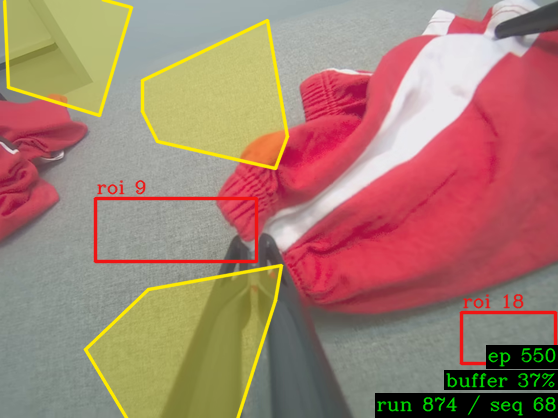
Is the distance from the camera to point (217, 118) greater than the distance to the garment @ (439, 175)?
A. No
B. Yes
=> B
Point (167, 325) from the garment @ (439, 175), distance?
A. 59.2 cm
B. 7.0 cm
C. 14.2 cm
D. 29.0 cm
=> C
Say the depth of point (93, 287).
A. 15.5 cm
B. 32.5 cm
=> A
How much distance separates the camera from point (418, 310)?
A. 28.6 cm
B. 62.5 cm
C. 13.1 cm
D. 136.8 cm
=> C
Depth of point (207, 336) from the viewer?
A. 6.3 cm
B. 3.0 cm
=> A
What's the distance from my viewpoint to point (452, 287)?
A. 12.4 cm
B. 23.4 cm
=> A
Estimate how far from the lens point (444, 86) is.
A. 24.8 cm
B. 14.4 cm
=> B
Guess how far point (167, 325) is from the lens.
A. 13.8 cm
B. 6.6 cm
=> A
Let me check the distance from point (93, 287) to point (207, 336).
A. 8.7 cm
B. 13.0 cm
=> B
